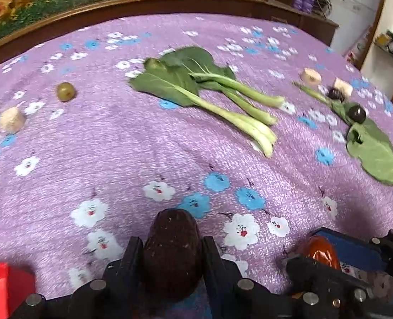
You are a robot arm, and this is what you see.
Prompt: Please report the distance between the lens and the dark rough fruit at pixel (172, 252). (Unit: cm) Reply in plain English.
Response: The camera depth at the dark rough fruit at pixel (172, 252) is 9.4 cm.

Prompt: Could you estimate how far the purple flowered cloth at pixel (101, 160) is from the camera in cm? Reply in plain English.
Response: From the viewpoint of this photo, the purple flowered cloth at pixel (101, 160) is 16.6 cm away.

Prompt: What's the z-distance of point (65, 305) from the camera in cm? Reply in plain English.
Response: The estimated depth of point (65, 305) from the camera is 5.6 cm.

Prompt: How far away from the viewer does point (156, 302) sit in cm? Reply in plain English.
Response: The depth of point (156, 302) is 10.5 cm.

